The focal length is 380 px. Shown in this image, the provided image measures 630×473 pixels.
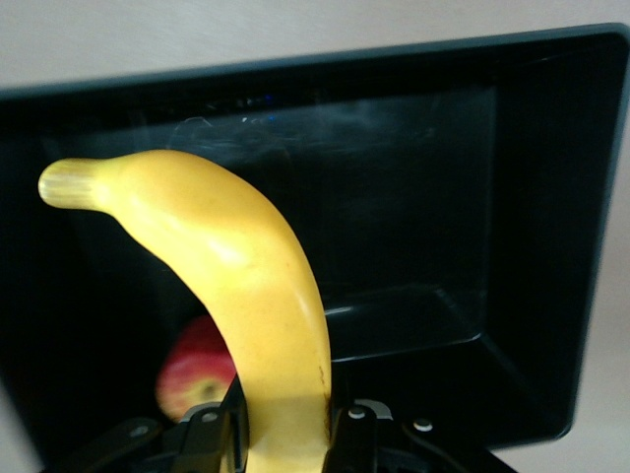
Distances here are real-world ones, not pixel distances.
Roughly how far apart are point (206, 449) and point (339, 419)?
0.131ft

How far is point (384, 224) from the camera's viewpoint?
0.295 m

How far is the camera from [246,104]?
253 millimetres

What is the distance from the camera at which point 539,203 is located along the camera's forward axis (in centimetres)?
25.2

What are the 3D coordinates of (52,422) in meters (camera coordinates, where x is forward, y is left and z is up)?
(0.219, 0.153, -0.105)

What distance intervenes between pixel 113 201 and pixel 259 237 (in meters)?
0.050

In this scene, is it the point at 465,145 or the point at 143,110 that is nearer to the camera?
the point at 143,110

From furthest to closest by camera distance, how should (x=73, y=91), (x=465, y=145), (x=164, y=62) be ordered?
(x=465, y=145) > (x=164, y=62) > (x=73, y=91)

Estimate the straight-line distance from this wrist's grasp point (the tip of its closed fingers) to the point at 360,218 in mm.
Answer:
156

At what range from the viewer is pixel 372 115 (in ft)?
0.866

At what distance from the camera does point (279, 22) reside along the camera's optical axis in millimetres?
240

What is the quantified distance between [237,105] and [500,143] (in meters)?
0.188

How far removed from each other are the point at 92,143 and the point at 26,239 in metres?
0.075

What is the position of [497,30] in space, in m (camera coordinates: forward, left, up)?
(0.257, -0.122, 0.143)

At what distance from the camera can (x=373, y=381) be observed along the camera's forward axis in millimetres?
314

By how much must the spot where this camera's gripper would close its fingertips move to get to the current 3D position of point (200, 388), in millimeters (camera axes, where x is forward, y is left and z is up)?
(89, 68, -36)

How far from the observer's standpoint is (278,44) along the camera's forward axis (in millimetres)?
245

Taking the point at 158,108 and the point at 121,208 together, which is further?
the point at 158,108

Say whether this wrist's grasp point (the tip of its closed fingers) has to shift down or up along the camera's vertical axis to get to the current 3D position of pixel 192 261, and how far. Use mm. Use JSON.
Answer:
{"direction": "up", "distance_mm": 56}

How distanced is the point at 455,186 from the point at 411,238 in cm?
5.1

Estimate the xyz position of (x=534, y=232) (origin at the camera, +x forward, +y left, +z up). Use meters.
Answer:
(0.263, -0.150, 0.006)

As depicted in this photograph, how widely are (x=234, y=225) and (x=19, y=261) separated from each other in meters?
0.167

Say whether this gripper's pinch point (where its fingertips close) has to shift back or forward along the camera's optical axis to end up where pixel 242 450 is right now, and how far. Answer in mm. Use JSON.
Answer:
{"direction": "back", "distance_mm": 36}

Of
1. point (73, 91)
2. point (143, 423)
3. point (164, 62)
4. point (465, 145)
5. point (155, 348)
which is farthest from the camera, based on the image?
point (155, 348)

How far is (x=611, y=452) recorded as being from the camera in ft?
1.367

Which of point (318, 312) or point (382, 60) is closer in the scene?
point (318, 312)

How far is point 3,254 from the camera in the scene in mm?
197
